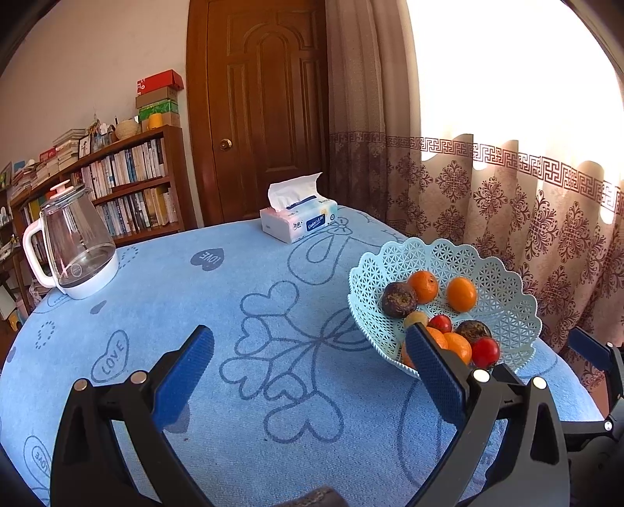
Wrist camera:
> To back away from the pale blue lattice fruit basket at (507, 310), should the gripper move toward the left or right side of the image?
left
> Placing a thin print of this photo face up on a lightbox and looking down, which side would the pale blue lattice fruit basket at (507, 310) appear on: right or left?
right
